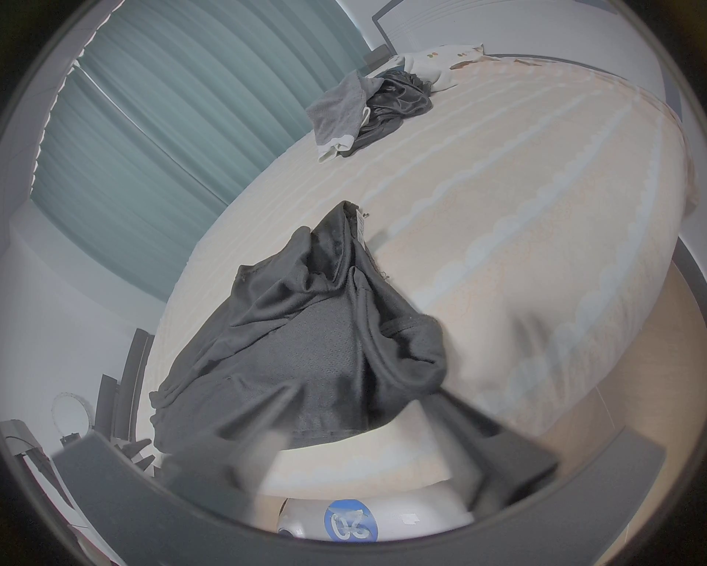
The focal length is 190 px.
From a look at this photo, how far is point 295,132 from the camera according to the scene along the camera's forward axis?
1.216 meters

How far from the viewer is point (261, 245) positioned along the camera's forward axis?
13.25 inches

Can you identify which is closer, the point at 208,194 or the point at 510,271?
the point at 510,271

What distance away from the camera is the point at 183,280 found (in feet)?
2.743

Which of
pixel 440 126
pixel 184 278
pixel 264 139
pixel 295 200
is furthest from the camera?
pixel 264 139

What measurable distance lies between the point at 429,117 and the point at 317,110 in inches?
10.17

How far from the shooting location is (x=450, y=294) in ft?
0.375

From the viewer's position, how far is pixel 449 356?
0.097 m

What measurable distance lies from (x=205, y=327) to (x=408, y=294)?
388 mm

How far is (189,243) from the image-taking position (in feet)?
4.935

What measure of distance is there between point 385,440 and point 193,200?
78.97 inches

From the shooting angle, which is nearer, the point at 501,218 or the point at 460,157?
the point at 501,218

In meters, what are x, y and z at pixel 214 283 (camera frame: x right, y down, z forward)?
(-0.340, 0.003, 0.408)

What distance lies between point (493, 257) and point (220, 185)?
1863 mm

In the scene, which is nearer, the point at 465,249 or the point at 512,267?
the point at 512,267

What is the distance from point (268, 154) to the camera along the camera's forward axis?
1.269 metres

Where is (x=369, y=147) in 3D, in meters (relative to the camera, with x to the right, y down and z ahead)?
(0.031, -0.253, 0.313)

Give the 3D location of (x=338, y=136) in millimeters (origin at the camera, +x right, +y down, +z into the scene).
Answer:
(-30, -305, 340)

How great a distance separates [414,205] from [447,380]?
0.153 meters

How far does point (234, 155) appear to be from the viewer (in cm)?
118.0

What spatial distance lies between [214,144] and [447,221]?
1790 millimetres

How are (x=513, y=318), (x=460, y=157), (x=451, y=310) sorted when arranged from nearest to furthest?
(x=513, y=318)
(x=451, y=310)
(x=460, y=157)

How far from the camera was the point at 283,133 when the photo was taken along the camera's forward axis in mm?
1197
